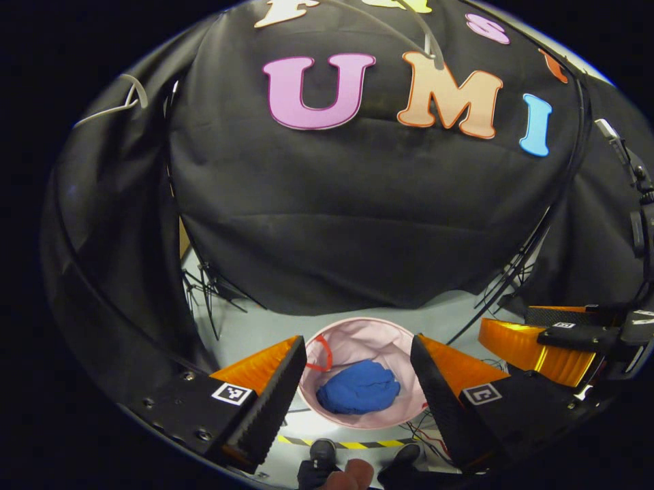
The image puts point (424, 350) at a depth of 115 millimetres.
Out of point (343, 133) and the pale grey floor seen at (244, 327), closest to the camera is point (343, 133).
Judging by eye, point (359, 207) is 627 millimetres from the camera.
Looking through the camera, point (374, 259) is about 751 millimetres away.
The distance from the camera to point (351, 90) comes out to 428 millimetres.
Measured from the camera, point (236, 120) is 490 millimetres away.
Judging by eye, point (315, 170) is 570 millimetres from the camera.
